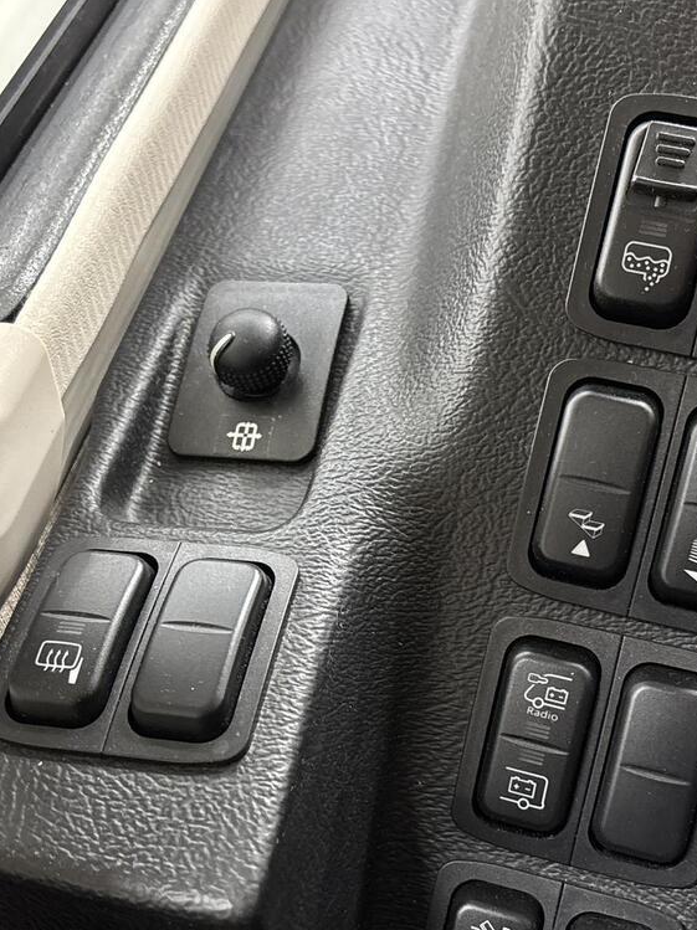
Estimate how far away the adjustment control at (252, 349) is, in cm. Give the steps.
Endpoints: (252, 308), (252, 402)
Actual size: about 2.4 cm
Size in pixels = 402 - 308 = 94 px
Focal length: about 1340 px
Distance = focal length * actual size / size in pixels = 1340 * 2.4 / 94 = 34.2 cm
